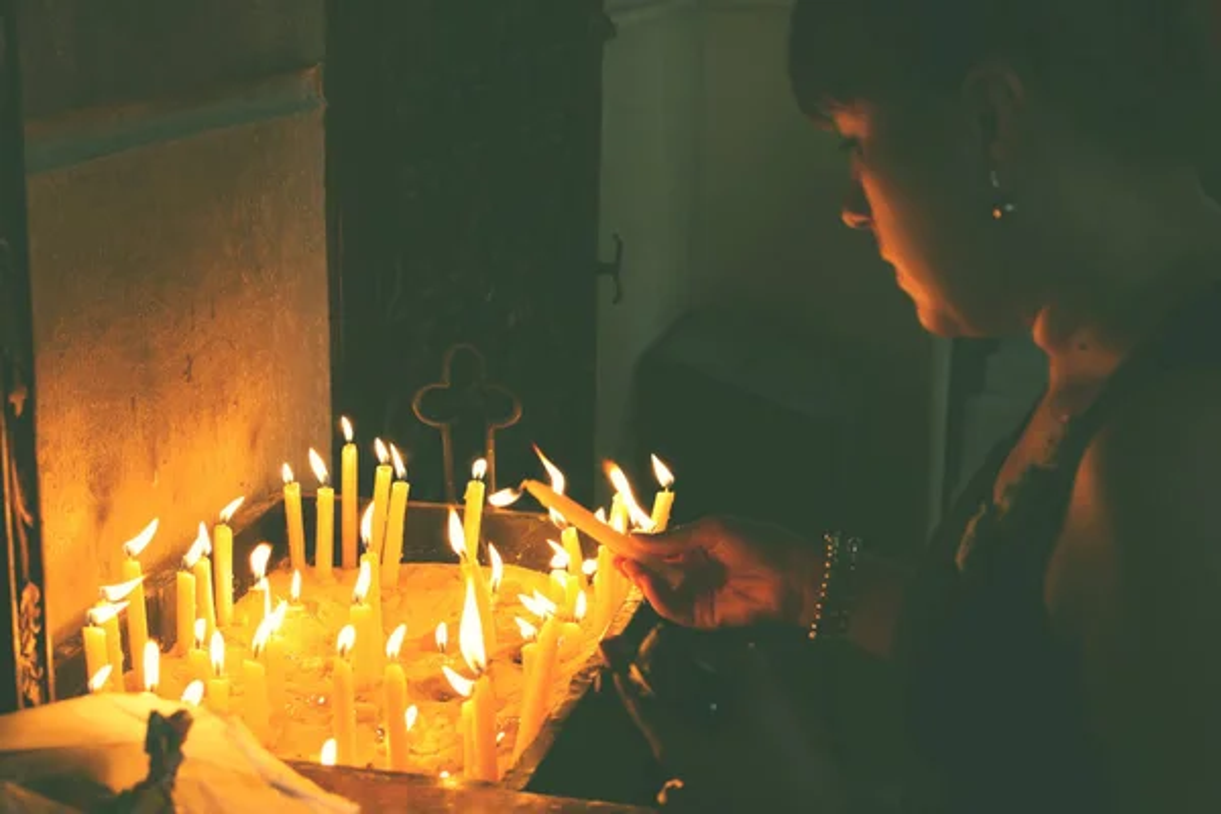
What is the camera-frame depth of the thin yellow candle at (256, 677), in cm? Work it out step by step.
Edges: (260, 622), (259, 737)
Actual size across the line of sight ≈ 15.7 cm
Size in the image = √((260 - 259)² + (737 - 622)²) = 115 px
Focal length ≈ 1720 px
Depth = focal length × actual size / size in the image = 1720 × 15.7 / 115 = 234.8 cm
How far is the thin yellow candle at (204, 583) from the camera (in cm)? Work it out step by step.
Edges: (202, 522), (207, 632)
Actual size across the line of sight ≈ 16.7 cm
Size in the image = √((207 - 202)² + (632 - 522)²) = 110 px
Depth = focal length × actual size / size in the image = 1720 × 16.7 / 110 = 261.1 cm
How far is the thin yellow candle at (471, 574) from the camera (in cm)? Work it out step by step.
Edges: (449, 508), (495, 646)
Actual size across the line of sight ≈ 23.0 cm
Size in the image = √((495 - 449)² + (646 - 508)²) = 145 px
Depth = focal length × actual size / size in the image = 1720 × 23.0 / 145 = 272.8 cm
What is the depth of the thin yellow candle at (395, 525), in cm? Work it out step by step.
Edges: (398, 449), (390, 588)
Actual size across the line of sight ≈ 24.5 cm
Size in the image = √((398 - 390)² + (588 - 449)²) = 139 px
Depth = focal length × actual size / size in the image = 1720 × 24.5 / 139 = 303.2 cm
